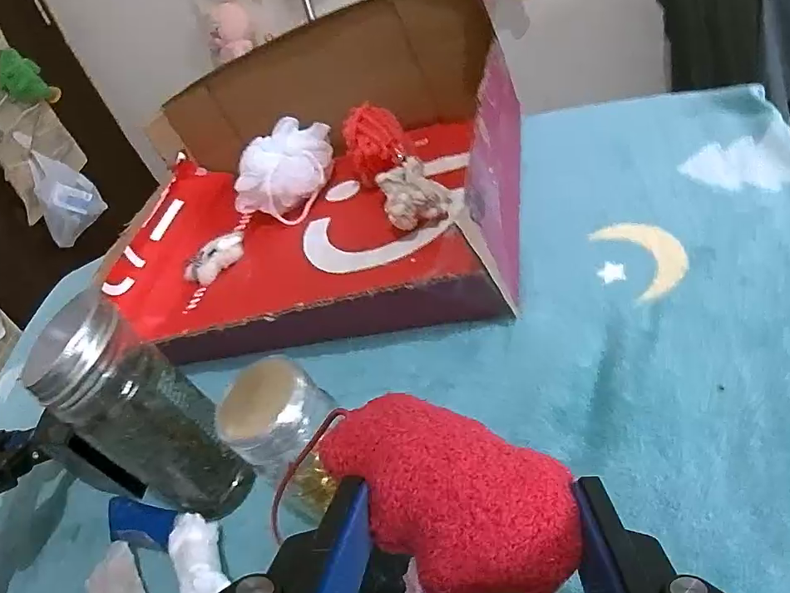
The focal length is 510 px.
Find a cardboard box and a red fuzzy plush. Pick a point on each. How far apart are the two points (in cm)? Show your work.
Cardboard box: pixel (418, 51), depth ≈ 37.9 cm
Red fuzzy plush: pixel (482, 513), depth ≈ 10.4 cm
Gap across the image ≈ 29.6 cm
Depth gap = 37.9 − 10.4 = 27.5 cm
Straight-line distance = √(gap across the image² + depth gap²) = √(29.6² + 27.5²) = 40.4 cm
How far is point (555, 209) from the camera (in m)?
0.315
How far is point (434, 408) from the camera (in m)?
0.129
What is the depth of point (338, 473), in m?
0.121
